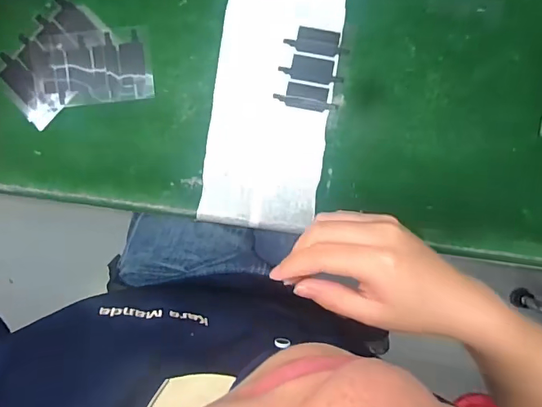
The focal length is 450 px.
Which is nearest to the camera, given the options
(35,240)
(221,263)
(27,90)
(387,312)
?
(387,312)

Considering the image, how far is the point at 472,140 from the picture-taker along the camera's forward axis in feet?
1.202

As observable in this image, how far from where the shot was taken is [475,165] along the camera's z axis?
1.199 feet

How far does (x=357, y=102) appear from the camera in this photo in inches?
14.25

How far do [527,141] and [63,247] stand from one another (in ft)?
2.443

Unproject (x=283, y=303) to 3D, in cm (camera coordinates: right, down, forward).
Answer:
(0.9, 8.4, 36.9)

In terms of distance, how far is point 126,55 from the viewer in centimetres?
35.0

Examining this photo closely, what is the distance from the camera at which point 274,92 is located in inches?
14.07

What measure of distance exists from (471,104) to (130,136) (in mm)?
266

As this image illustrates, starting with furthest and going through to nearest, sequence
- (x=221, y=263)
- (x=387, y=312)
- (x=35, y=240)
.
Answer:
(x=35, y=240)
(x=221, y=263)
(x=387, y=312)

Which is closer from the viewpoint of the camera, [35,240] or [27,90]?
[27,90]

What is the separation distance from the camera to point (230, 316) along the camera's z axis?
322 mm

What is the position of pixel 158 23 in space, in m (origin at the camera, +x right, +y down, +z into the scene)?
(-0.089, -0.140, 0.351)

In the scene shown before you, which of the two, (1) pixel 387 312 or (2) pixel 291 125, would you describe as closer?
(1) pixel 387 312

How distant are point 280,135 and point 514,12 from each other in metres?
0.195

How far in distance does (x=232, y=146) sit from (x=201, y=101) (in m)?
0.043

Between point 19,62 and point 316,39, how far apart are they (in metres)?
0.236

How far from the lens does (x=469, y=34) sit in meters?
0.365

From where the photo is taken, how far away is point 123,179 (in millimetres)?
351

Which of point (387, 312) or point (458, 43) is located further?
point (458, 43)

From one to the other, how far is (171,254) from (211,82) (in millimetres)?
256

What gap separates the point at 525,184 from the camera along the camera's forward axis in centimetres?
36.9

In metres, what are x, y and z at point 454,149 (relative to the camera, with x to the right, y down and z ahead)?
(0.141, -0.041, 0.366)
